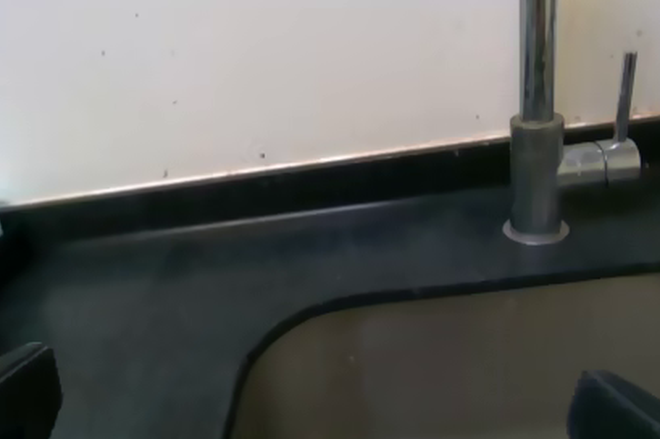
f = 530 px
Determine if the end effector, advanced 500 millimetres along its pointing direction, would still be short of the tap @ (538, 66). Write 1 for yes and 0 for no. 0
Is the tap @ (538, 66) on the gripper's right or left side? Right.
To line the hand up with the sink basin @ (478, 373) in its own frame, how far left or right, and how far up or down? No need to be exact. Right 12 centimetres, down 22 centimetres.
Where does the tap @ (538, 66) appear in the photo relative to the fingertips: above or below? Above.
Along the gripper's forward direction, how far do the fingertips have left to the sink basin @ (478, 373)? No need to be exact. Approx. 21 centimetres.
